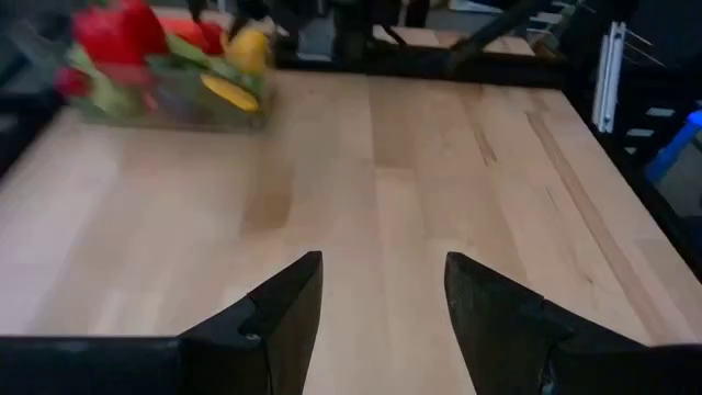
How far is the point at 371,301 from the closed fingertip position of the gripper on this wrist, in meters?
0.211

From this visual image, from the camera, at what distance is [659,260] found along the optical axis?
36.9 centimetres

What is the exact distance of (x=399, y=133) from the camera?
465 mm

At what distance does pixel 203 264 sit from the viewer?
316 millimetres

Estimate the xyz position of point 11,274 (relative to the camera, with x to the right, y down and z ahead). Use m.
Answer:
(-0.286, 0.061, 0.294)

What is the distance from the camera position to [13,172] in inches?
14.28

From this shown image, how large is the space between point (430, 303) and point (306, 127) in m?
0.265

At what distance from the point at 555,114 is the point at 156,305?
56.5 centimetres

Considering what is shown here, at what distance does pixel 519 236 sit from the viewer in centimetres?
37.2

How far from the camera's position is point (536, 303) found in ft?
0.226

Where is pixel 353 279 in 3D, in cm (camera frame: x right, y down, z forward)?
(0.0, 7.0, 32.2)

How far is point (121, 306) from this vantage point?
11.24 inches

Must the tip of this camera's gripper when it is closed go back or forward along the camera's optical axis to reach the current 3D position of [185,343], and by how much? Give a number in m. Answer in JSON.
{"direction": "back", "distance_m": 0.074}

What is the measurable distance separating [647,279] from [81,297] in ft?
1.709

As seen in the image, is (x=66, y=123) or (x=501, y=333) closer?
(x=501, y=333)

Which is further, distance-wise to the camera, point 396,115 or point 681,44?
point 681,44

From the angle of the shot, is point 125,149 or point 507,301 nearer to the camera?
point 507,301

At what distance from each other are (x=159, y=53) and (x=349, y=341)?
1.170 feet

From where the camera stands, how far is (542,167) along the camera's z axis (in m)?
0.447

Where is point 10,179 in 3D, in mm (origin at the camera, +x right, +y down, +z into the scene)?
(-349, -22, 357)

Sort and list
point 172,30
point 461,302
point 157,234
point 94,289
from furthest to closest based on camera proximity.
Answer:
1. point 172,30
2. point 157,234
3. point 94,289
4. point 461,302

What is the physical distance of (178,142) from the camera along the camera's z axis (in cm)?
41.6

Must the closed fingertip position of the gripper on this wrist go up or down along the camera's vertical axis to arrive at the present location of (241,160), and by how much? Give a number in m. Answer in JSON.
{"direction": "up", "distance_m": 0.065}

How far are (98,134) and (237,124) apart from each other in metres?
0.161

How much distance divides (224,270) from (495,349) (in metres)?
0.283

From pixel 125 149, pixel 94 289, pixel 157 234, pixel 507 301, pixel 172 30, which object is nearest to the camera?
pixel 507 301

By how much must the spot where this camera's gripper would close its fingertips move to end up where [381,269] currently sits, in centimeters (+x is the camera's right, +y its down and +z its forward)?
(1.5, 4.4, 22.1)
